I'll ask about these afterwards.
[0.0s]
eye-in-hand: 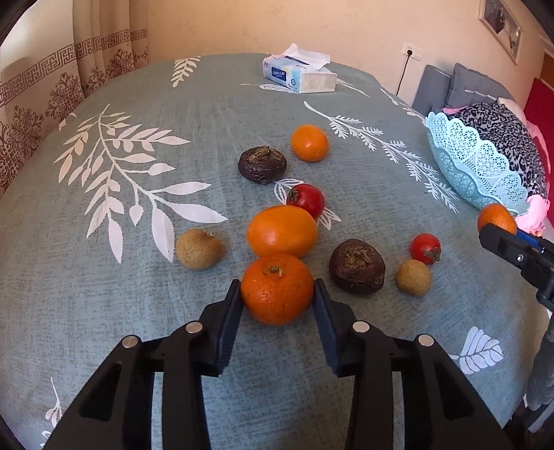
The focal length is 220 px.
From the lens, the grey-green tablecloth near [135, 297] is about 11.7 centimeters away.
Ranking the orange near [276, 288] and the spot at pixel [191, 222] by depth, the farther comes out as the spot at pixel [191, 222].
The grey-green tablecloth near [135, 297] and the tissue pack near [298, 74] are 38.0 centimeters apart.
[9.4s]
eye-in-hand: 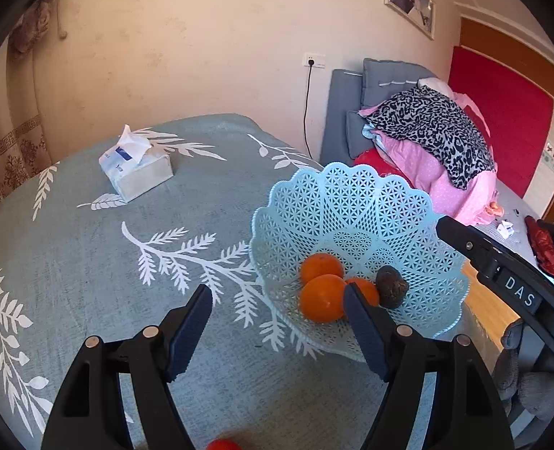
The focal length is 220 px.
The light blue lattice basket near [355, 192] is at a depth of 26.1 centimeters.
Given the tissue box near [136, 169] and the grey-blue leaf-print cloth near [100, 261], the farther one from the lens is the tissue box.
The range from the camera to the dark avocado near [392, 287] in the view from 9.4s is 17.1 centimeters.
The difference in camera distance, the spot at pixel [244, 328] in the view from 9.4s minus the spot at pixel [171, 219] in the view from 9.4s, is -8.2 centimeters.
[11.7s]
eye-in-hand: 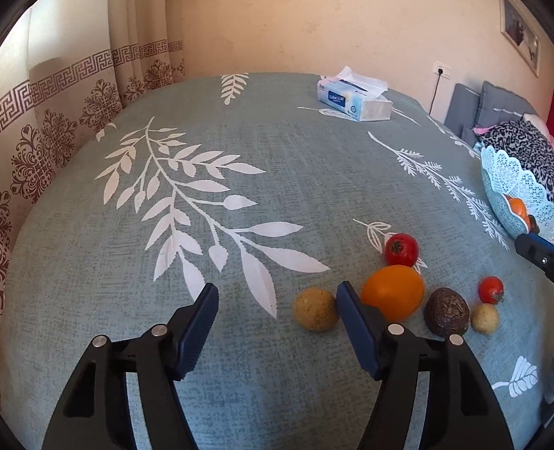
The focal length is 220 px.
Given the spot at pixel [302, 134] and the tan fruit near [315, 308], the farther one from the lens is the spot at pixel [302, 134].
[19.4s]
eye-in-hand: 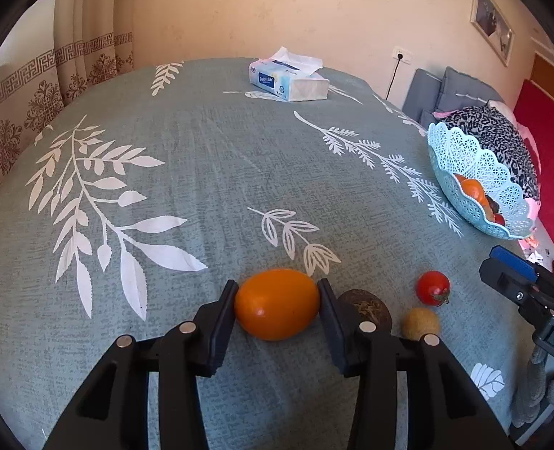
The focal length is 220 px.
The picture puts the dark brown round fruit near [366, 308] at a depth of 10.7 centimeters.
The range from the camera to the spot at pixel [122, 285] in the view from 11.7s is 13.2 centimeters.
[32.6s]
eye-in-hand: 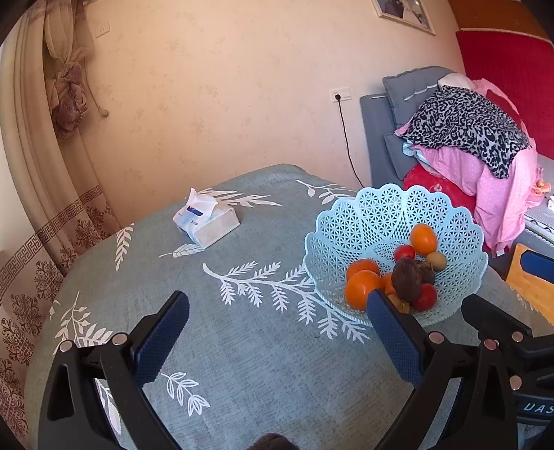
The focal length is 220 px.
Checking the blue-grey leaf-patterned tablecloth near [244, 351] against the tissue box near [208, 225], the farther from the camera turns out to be the tissue box.
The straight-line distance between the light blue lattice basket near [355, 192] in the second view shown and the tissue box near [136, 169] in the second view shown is 29.7 centimeters.
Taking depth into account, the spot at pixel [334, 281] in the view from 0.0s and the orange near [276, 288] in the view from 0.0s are 5.1 centimeters apart.
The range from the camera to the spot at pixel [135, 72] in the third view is 40.8 centimeters.
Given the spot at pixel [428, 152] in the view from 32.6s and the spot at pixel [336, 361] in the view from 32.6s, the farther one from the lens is the spot at pixel [428, 152] in the view from 32.6s.
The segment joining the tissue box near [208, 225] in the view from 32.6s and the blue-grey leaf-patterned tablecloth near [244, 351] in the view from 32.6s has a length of 23.9 centimeters.
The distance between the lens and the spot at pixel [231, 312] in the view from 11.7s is 13.0 centimeters.
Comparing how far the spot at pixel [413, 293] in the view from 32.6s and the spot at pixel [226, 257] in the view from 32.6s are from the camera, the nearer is the spot at pixel [413, 293] in the view from 32.6s.
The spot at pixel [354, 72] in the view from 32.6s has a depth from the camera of 121.6 centimeters.
